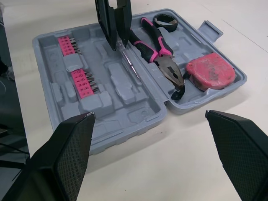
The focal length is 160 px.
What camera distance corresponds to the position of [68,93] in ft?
0.633

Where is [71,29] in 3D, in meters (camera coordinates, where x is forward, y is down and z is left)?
(0.255, -0.111, 0.100)

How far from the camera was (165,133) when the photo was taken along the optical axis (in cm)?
18.6

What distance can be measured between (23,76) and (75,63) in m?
0.075

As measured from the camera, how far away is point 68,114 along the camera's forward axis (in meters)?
0.182

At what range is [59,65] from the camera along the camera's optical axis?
0.728 ft

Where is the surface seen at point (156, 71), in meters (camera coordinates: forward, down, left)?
(0.218, -0.039, -0.027)

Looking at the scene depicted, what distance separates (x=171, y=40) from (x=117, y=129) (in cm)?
16.8

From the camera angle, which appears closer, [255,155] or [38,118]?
[255,155]

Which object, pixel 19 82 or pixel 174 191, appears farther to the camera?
pixel 19 82

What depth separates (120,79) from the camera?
20.7cm

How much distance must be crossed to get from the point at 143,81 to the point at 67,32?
0.149 metres

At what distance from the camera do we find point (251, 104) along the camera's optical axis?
21.7cm

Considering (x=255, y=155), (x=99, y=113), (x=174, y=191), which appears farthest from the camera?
(x=99, y=113)

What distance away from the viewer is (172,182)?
15.9 cm

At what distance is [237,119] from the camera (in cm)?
7.4

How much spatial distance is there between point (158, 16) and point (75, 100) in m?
0.218

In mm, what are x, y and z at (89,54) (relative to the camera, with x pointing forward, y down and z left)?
(242, -67, 68)

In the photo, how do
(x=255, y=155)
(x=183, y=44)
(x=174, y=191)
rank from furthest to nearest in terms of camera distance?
(x=183, y=44), (x=174, y=191), (x=255, y=155)

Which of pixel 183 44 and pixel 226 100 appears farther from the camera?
pixel 183 44

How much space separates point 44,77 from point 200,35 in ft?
0.783

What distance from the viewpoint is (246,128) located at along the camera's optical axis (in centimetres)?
6.9

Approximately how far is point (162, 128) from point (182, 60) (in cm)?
11.0
